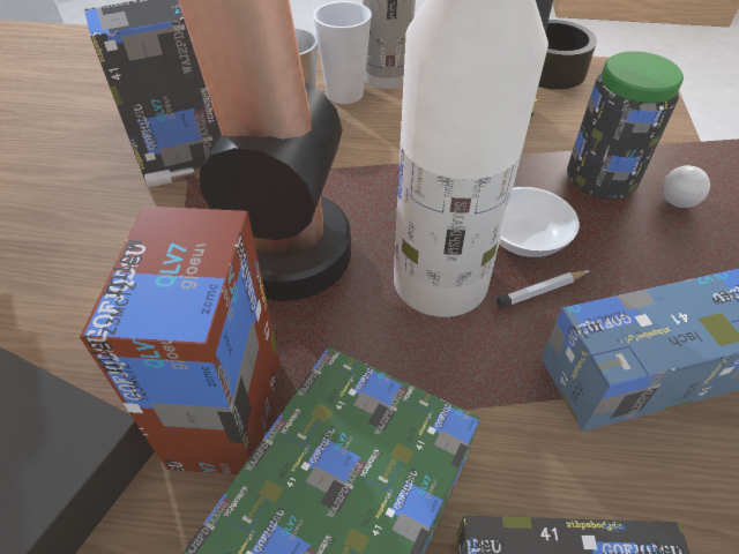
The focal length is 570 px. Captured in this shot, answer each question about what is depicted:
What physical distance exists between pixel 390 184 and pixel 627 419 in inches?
12.96

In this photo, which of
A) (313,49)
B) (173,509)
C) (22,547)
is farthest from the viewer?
(313,49)

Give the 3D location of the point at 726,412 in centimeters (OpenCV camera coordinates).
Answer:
(27.8, 10.6, 44.6)

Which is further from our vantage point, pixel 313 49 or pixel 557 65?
pixel 557 65

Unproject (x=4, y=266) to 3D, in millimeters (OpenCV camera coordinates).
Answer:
(-347, -10, 545)

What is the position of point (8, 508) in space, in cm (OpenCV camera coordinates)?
(-22.0, 14.1, 35.1)

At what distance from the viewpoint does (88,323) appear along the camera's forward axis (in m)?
0.293

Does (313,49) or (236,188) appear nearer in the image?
(236,188)

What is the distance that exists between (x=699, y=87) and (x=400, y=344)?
251.3cm

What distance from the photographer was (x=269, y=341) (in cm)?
43.3

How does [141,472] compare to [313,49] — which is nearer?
[141,472]

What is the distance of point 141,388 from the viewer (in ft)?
1.064

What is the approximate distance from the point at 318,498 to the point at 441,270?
20.0 centimetres

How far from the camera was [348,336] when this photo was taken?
0.492m

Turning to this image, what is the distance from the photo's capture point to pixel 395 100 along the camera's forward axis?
2.398 feet

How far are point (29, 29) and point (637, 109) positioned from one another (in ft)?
2.785

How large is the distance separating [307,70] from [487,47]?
0.375 m

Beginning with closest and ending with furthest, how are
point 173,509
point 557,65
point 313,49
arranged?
1. point 173,509
2. point 313,49
3. point 557,65

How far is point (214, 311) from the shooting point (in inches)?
11.74

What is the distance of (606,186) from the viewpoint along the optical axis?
0.590m

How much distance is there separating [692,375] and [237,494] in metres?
0.321

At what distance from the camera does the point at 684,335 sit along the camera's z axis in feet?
1.343

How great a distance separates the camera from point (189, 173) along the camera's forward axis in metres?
0.619
